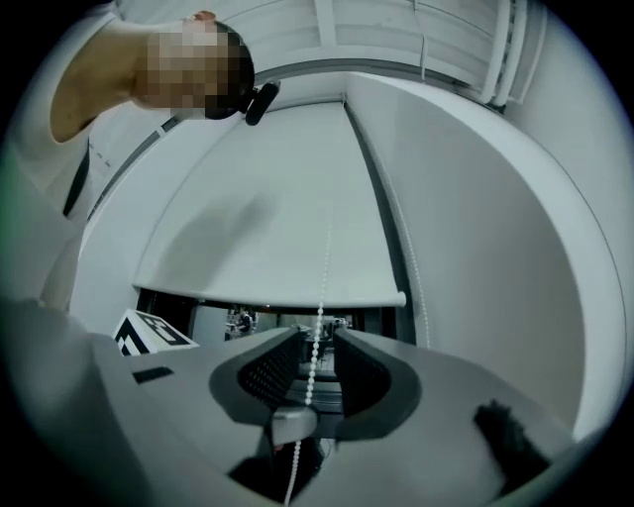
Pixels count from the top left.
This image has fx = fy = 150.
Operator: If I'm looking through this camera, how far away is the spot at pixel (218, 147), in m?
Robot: 0.60 m
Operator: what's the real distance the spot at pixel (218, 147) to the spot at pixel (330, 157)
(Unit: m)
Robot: 0.65 m
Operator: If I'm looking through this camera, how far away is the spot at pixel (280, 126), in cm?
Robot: 60 cm
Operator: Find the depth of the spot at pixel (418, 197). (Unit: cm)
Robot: 20 cm
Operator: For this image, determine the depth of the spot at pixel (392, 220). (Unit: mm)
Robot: 303 mm
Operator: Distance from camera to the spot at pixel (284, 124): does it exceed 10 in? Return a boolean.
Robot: true
